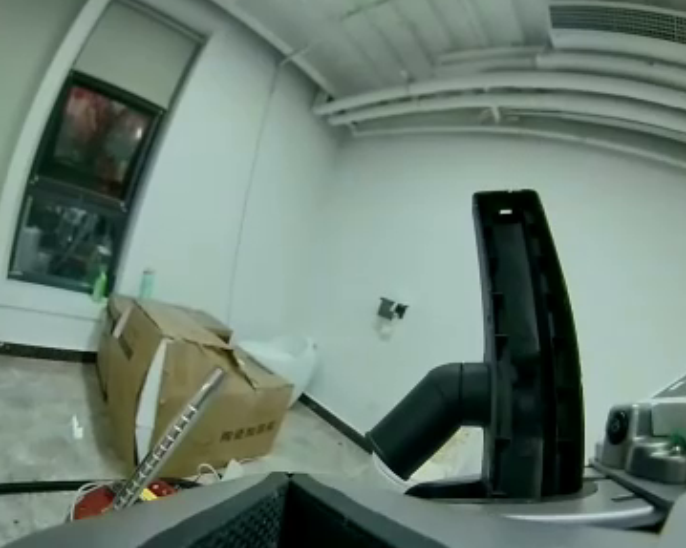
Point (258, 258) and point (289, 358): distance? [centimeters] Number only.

87.4

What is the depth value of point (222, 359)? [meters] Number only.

1.058

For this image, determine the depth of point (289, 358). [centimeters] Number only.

199.5

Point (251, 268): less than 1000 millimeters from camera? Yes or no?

no

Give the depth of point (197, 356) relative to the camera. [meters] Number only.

0.952

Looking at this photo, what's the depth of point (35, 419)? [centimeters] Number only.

74.6

